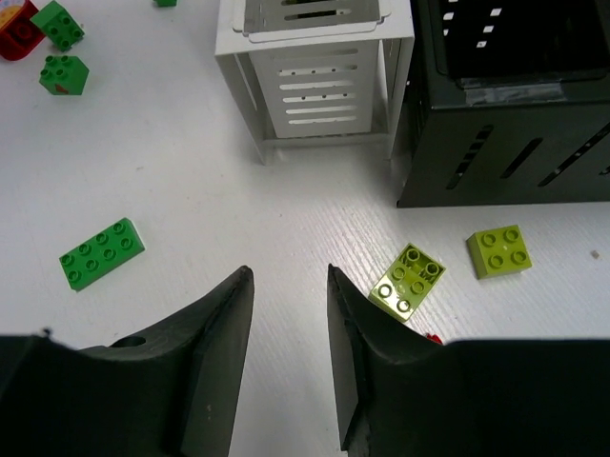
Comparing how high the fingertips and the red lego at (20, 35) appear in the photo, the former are lower.
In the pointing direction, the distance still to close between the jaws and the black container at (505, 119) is 7.9 centimeters.
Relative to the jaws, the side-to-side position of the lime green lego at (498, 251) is 14.3 centimeters to the right.
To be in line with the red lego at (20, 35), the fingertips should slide 29.2 centimeters to the left.
